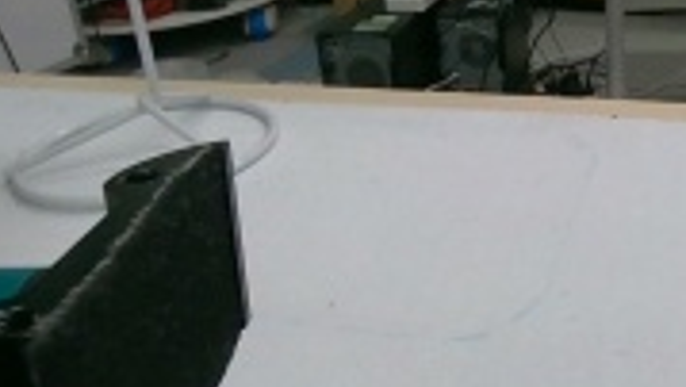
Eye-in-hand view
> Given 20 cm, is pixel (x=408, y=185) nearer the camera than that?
no
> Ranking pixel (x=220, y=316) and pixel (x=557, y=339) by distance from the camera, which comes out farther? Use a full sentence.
Out of pixel (x=220, y=316) and pixel (x=557, y=339), the one further from the camera is pixel (x=557, y=339).
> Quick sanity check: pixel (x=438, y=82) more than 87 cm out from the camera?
yes
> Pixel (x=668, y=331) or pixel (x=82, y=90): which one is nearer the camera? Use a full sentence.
Of pixel (x=668, y=331) and pixel (x=82, y=90), the camera is closer to pixel (x=668, y=331).
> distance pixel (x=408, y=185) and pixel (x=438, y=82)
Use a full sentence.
The distance of pixel (x=408, y=185) from pixel (x=438, y=82) is about 150.0 cm.
